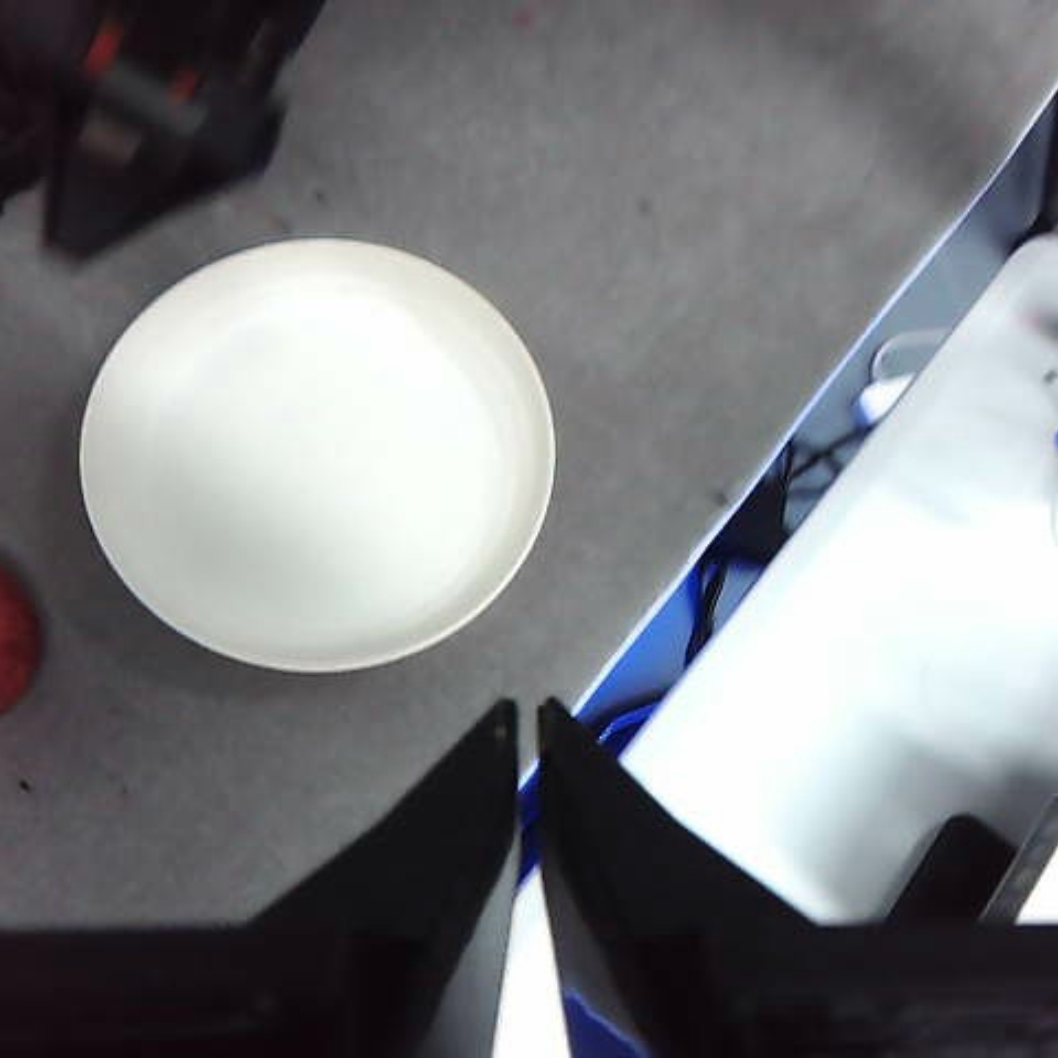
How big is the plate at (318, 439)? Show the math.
Physical size ≈ 20.2 cm
Opposite edges: (80, 455), (554, 455)
Size in the image = 554 − 80 = 474 px
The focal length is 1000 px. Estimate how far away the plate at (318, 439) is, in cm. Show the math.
Depth = focal length × physical size ÷ size in the image = 1000 × 20.2 ÷ 474 = 42.6 cm
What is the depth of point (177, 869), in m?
0.391
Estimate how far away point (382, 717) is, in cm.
41.7
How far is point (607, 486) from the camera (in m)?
0.460
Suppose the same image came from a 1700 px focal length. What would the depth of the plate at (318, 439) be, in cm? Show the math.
Depth = focal length × physical size ÷ size in the image = 1700 × 20.2 ÷ 474 = 72.4 cm
